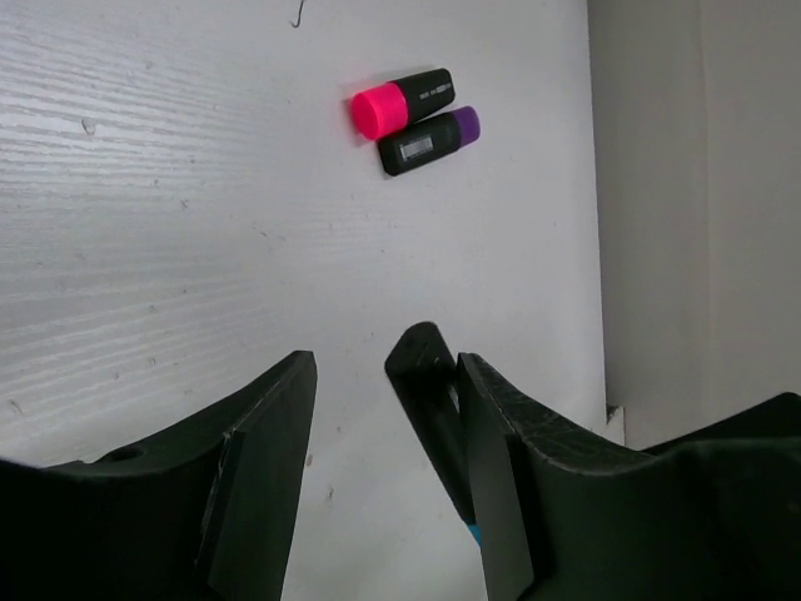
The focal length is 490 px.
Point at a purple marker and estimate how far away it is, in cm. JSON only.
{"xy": [438, 137], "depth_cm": 31.6}
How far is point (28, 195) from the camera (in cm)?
15.2
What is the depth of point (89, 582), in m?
0.05
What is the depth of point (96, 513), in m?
0.05
